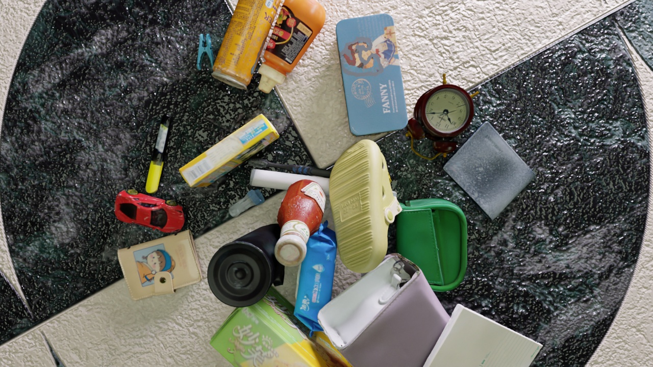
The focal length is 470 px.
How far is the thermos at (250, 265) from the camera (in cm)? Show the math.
Opposite edges: (248, 233), (248, 306)
Real size across the view ≈ 9.3 cm
Size in the image = 306 − 233 = 73 px
Distance from the camera = focal length × real size / size in the image = 470 × 9.3 / 73 = 59.9 cm
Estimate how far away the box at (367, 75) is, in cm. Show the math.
Opposite edges: (362, 16), (380, 133)
Real size across the view ≈ 17.3 cm
Size in the image = √((380 − 362)² + (133 − 16)²) = 118 px
Distance from the camera = focal length × real size / size in the image = 470 × 17.3 / 118 = 68.9 cm
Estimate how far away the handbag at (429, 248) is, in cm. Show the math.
Opposite edges: (434, 198), (435, 291)
Real size across the view ≈ 13.7 cm
Size in the image = √((435 − 434)² + (291 − 198)²) = 93 px
Distance from the camera = focal length × real size / size in the image = 470 × 13.7 / 93 = 69.2 cm
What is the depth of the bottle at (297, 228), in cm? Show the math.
Opposite edges: (314, 181), (280, 263)
Real size across the view ≈ 11.3 cm
Size in the image = √((314 − 280)² + (263 − 181)²) = 89 px
Distance from the camera = focal length × real size / size in the image = 470 × 11.3 / 89 = 59.7 cm
